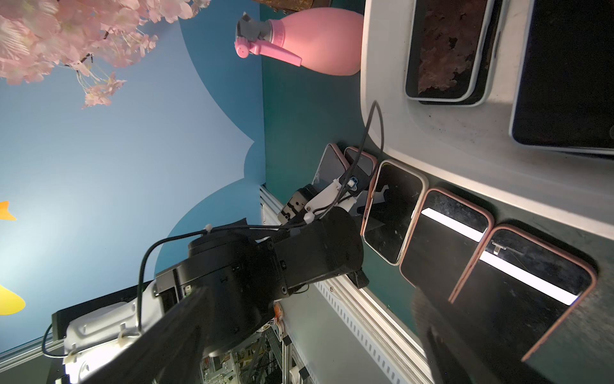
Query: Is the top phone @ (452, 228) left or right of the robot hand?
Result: Right, I think.
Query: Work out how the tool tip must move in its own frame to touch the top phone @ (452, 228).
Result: It's 6.8 inches right, 2.9 inches down and 6.0 inches forward.
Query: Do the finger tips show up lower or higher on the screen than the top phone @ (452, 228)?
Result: In the photo, the finger tips appear lower than the top phone @ (452, 228).
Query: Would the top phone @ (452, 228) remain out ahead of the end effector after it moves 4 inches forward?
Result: yep
